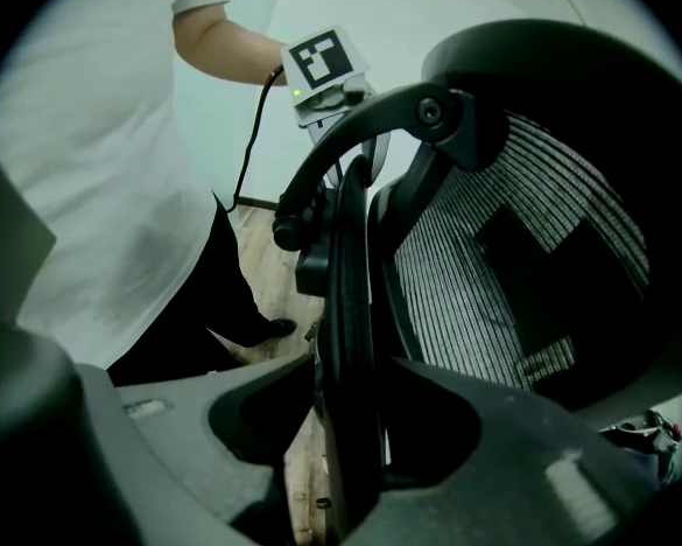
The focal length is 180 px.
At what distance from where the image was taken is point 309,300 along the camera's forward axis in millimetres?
1309

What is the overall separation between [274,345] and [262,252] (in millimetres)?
777

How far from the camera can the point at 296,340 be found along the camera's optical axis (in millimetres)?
1115

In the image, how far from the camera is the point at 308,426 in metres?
0.828

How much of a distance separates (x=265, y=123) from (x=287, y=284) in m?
1.302

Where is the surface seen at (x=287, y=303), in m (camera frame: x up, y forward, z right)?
(-0.225, 1.241, -0.389)

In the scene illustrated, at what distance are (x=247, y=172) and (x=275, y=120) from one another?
0.547 m

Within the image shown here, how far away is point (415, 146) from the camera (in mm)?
1195

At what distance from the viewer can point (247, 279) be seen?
1.248 m

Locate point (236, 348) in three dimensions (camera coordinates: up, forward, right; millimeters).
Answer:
(-466, 955, -647)

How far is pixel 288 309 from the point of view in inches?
47.87

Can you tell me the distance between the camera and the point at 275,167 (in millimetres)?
1376

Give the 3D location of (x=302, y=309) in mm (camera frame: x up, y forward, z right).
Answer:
(-267, 1251, -279)

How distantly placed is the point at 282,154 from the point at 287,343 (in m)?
1.486

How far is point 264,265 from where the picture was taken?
4.453 ft

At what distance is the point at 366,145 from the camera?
0.213m
